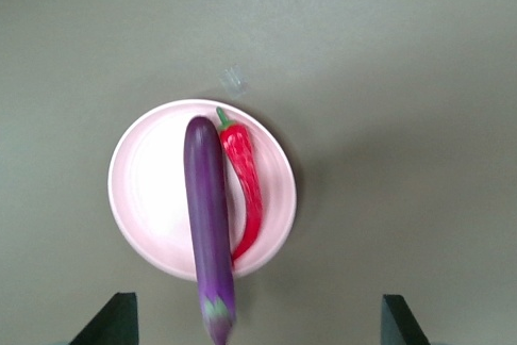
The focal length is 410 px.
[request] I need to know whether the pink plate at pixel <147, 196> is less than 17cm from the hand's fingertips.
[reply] no
